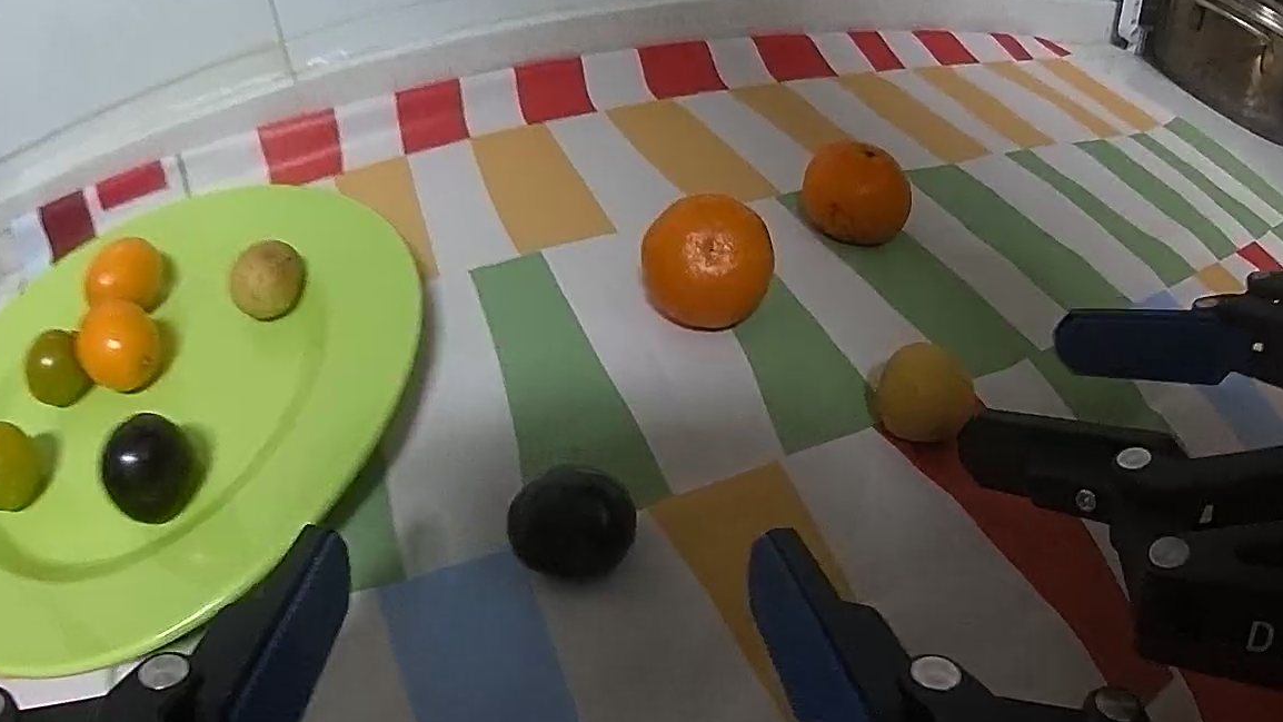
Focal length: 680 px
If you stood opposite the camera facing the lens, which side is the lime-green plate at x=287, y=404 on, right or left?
right
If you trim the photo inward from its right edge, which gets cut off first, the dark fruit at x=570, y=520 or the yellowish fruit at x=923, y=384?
the yellowish fruit
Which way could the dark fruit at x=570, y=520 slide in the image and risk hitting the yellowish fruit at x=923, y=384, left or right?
right
